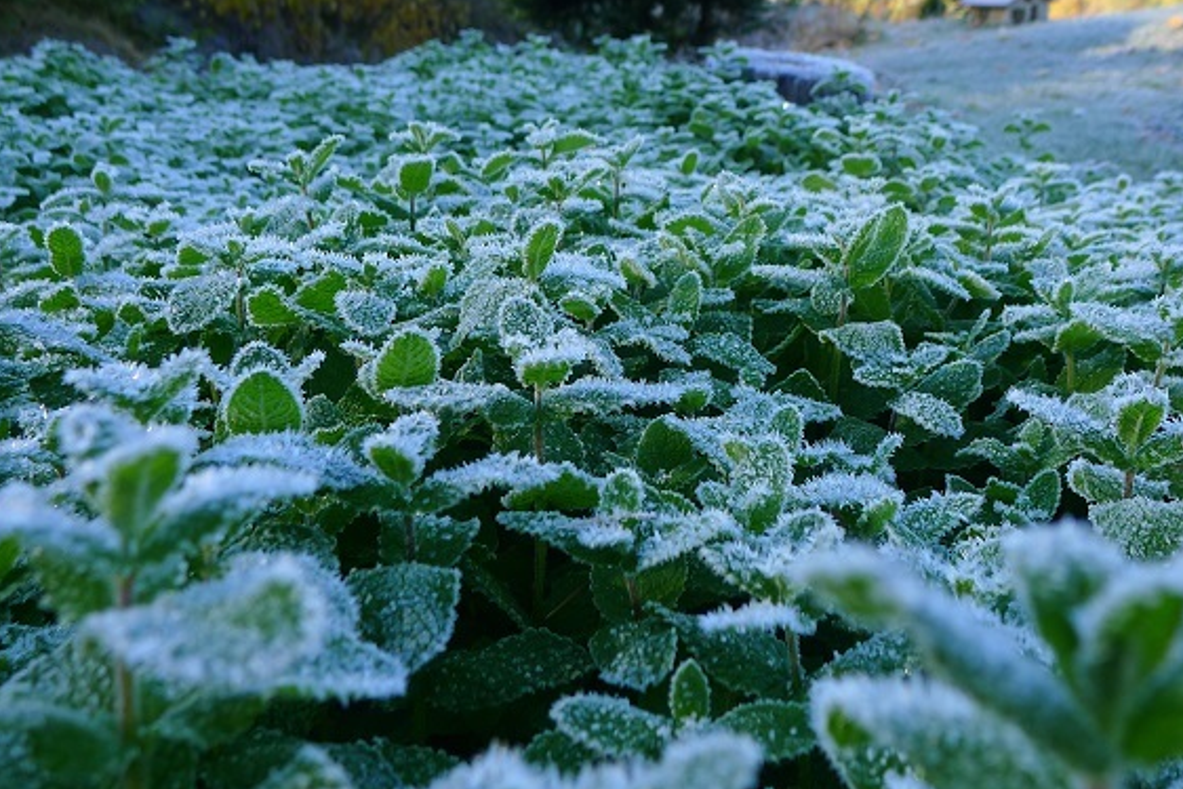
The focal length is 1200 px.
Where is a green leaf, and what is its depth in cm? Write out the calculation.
Location: (506, 672)
Endpoints: (428, 691), (588, 653)
Size in the image = √((588 - 428)² + (691 - 653)²) = 164 px
Actual size ≈ 4.0 cm
Depth = focal length × actual size / size in the image = 1200 × 4.0 / 164 = 29.3 cm
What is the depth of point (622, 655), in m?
0.291
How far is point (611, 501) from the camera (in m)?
0.298
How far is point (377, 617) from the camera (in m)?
0.273
